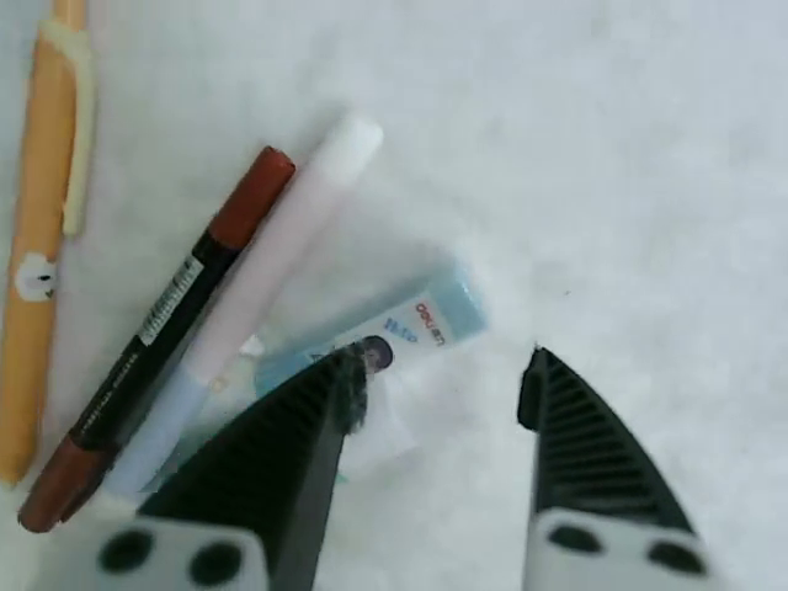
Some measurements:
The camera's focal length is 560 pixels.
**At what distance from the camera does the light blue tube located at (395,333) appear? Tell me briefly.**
The light blue tube located at (395,333) lies at roughly 15.9cm from the camera.

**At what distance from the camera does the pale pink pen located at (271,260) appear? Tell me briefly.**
The pale pink pen located at (271,260) lies at roughly 15.6cm from the camera.

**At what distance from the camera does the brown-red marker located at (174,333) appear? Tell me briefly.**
The brown-red marker located at (174,333) lies at roughly 16.2cm from the camera.

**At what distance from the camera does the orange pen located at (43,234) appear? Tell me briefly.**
The orange pen located at (43,234) lies at roughly 15.8cm from the camera.

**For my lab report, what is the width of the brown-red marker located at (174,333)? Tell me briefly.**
The true width of the brown-red marker located at (174,333) is 1.6cm.

